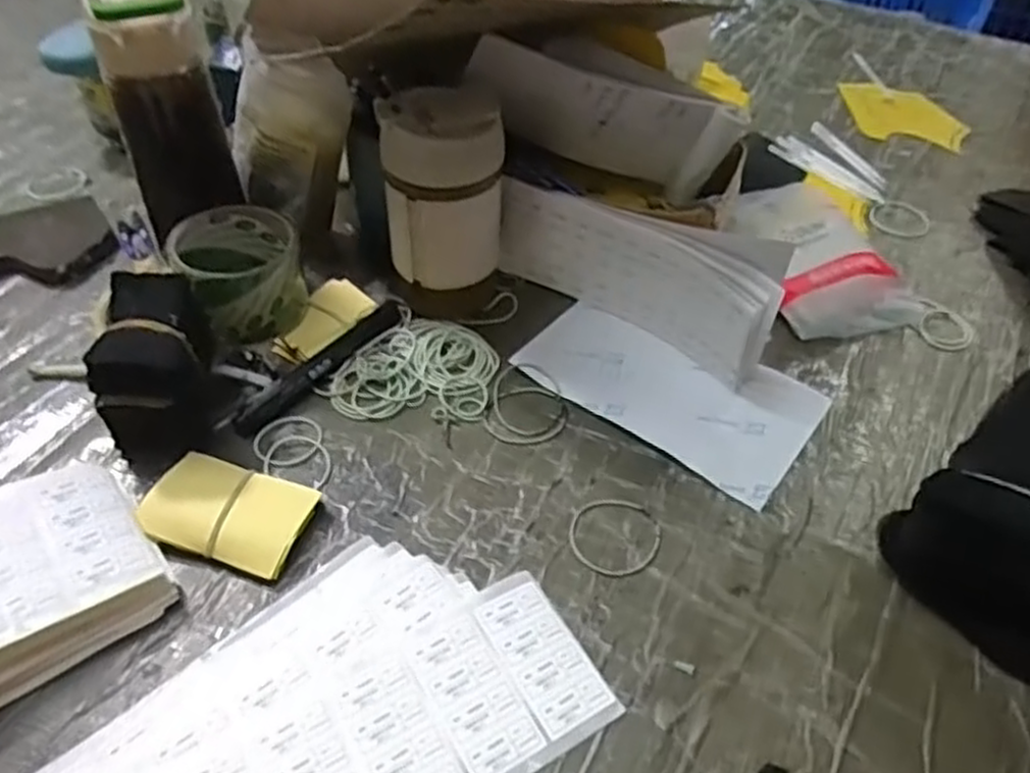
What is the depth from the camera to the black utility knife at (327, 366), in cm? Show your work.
Edge pixels: (233, 430), (399, 310)
Physical size across the line of sight: about 14.4 cm
Size in the image = sqrt((399 - 233)^2 + (430 - 310)^2) = 205 px
Focal length: about 790 px
Depth = focal length * physical size / size in the image = 790 * 14.4 / 205 = 55.5 cm
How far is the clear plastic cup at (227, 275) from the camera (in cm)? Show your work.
Edge pixels: (164, 252), (300, 252)
Physical size across the line of sight: about 9.8 cm
Size in the image = 300 - 164 = 136 px
Depth = focal length * physical size / size in the image = 790 * 9.8 / 136 = 56.9 cm
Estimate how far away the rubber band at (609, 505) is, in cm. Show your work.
Edge pixels: (567, 539), (662, 539)
Physical size across the line of sight: about 5.8 cm
Size in the image = 662 - 567 = 95 px
Depth = focal length * physical size / size in the image = 790 * 5.8 / 95 = 48.2 cm
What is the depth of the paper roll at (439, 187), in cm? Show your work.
Edge pixels: (434, 87), (456, 290)
Physical size across the line of sight: about 14.6 cm
Size in the image = sqrt((456 - 434)^2 + (290 - 87)^2) = 204 px
Depth = focal length * physical size / size in the image = 790 * 14.6 / 204 = 56.5 cm
